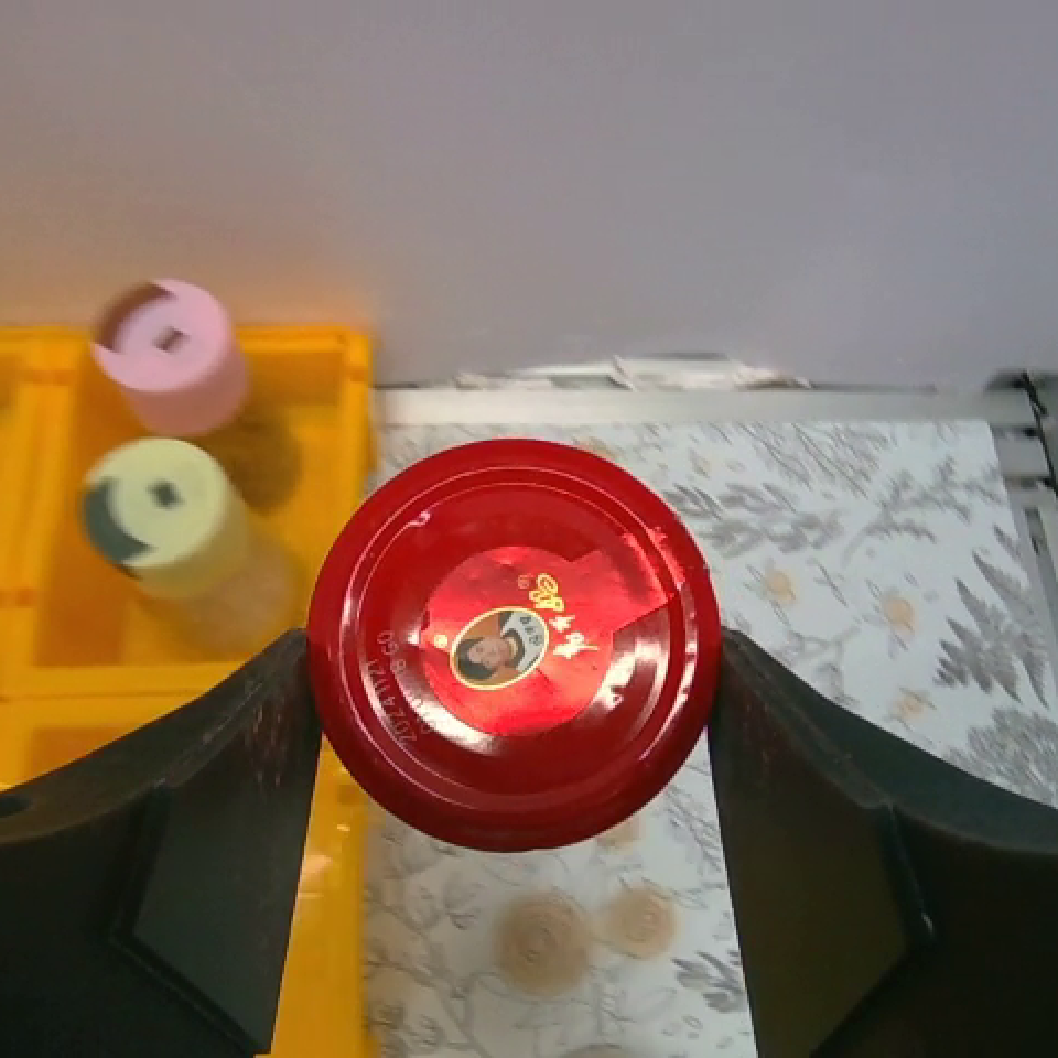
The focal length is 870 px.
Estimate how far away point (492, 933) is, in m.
0.34
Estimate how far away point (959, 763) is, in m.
0.38
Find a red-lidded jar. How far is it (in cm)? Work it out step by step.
Pixel: (514, 629)
Edge pixels: (309, 645), (719, 645)
Span in the image = 719 − 309 = 410 px
Actual span ≈ 6.3 cm
Distance = focal length × actual span / span in the image = 870 × 6.3 / 410 = 13.4 cm
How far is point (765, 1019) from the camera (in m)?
0.11
